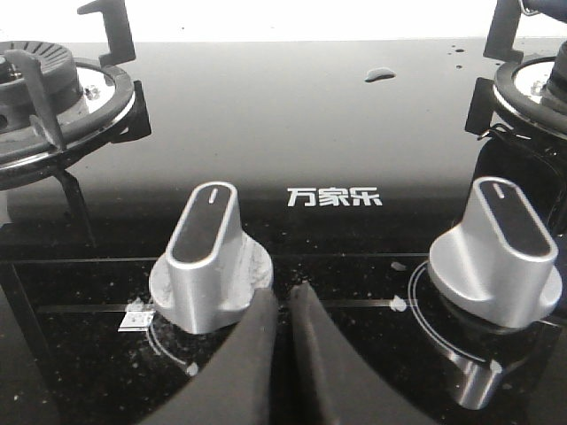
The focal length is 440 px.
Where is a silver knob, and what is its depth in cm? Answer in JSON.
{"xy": [209, 257], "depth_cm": 12.8}
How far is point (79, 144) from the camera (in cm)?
26.8
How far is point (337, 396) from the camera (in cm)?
6.8
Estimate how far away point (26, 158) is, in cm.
24.8
